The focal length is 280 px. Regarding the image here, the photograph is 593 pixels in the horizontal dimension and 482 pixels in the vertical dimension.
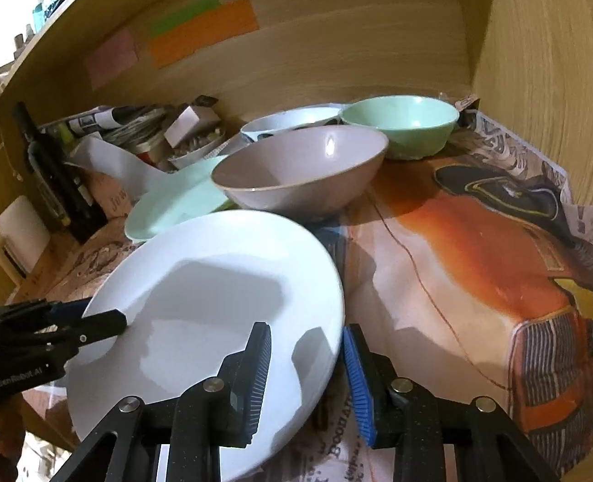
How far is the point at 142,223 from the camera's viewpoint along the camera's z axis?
1.083 feet

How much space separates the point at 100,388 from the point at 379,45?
0.51 meters

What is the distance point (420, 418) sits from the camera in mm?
58

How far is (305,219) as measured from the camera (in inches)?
8.74

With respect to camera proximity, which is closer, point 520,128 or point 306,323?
point 306,323

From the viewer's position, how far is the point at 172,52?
38.0 cm

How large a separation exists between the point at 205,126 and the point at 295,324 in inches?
15.58

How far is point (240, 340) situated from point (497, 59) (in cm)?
39.8

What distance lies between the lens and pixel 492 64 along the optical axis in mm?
240

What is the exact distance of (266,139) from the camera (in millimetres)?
298

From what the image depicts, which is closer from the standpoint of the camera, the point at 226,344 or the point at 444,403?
the point at 444,403

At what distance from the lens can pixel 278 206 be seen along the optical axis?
7.80 inches

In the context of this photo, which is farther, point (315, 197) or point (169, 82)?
point (169, 82)

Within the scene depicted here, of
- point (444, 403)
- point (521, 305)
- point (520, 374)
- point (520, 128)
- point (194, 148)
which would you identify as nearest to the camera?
point (444, 403)

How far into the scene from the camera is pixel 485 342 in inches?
4.49

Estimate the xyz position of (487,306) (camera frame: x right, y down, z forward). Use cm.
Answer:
(10.6, 3.4, 12.7)

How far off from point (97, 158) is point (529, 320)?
0.55 m

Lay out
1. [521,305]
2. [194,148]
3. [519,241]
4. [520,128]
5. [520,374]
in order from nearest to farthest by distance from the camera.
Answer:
1. [520,374]
2. [521,305]
3. [519,241]
4. [520,128]
5. [194,148]

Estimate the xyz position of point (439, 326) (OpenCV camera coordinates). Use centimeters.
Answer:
(7.5, 4.4, 12.9)

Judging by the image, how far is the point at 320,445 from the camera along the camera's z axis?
4.00 inches

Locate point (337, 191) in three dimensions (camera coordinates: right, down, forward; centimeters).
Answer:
(2.8, -3.4, 19.2)

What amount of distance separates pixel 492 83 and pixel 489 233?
25.2 centimetres

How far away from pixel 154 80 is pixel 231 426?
55.9 cm
